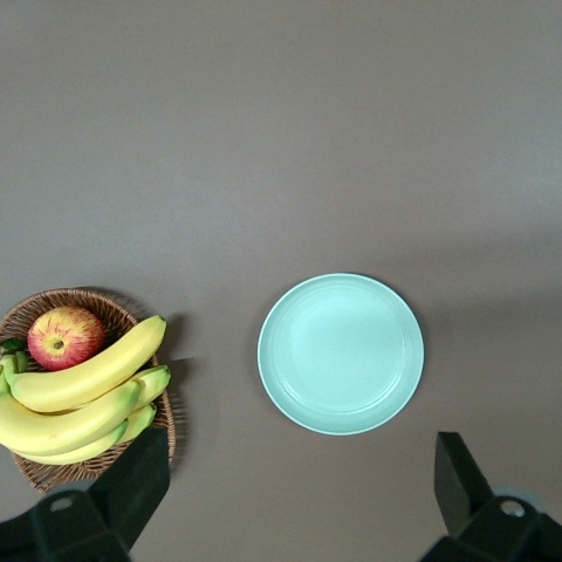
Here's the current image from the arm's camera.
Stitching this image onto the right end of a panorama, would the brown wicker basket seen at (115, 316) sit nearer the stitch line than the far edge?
yes
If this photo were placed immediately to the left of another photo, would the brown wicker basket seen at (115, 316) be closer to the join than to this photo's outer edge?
no
